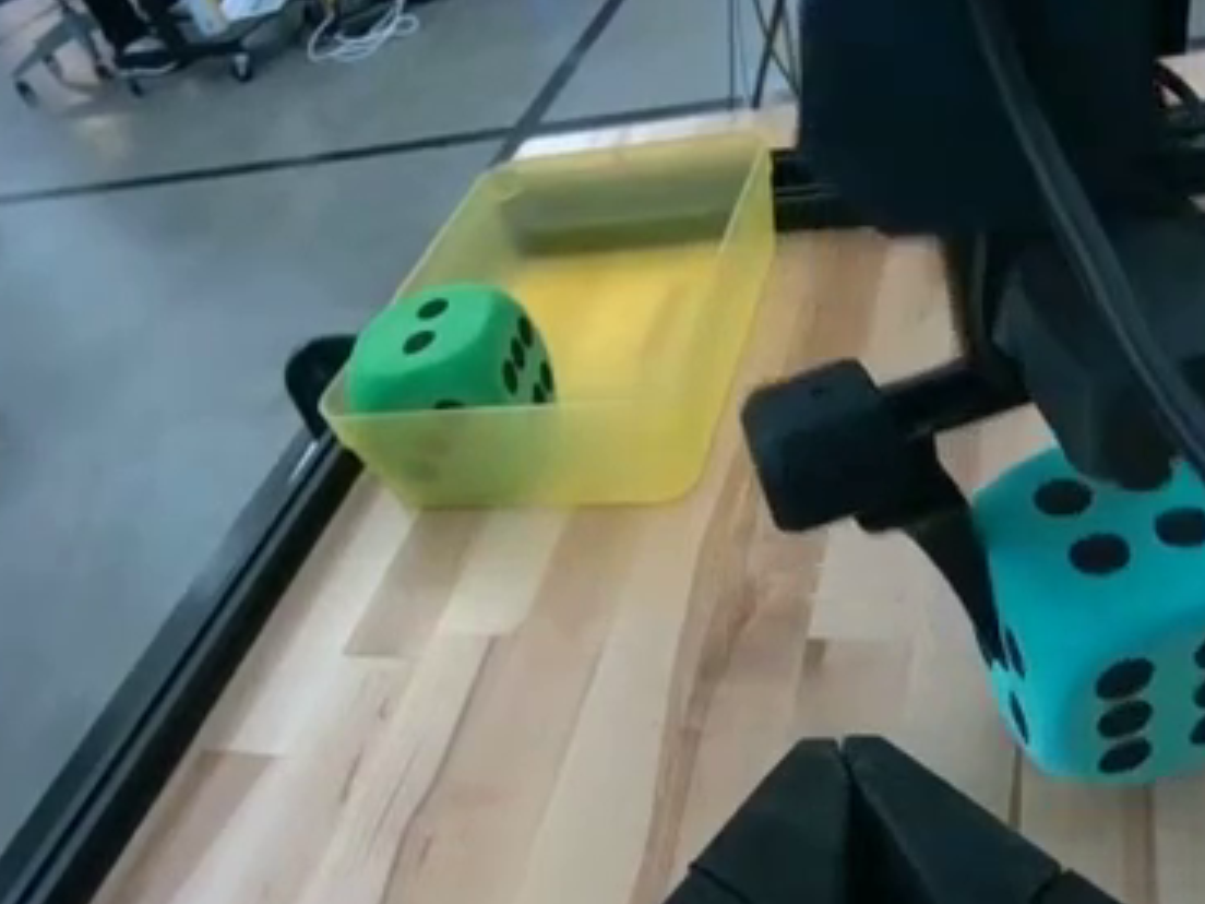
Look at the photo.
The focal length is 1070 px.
When the green dice is moved to the teal die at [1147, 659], does it go right or left in the photo? right
Vertical direction only, in the image: which way is the teal die from the green dice, up or down? down
Along the camera's depth axis, is the teal die closer or farther than the green dice? closer
Is the green dice wider than 3.6 centimeters in width? (yes/no) yes
